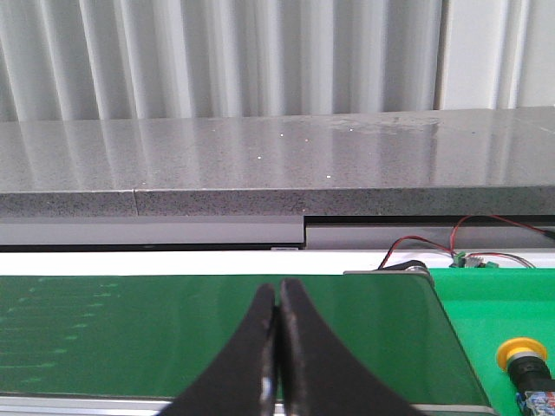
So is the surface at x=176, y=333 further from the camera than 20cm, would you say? yes
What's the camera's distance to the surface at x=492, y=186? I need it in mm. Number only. 505
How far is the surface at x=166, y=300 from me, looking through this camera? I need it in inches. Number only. 14.3
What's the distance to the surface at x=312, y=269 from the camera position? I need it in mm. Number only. 525
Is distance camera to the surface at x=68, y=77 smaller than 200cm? yes
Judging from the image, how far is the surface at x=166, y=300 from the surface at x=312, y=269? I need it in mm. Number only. 212
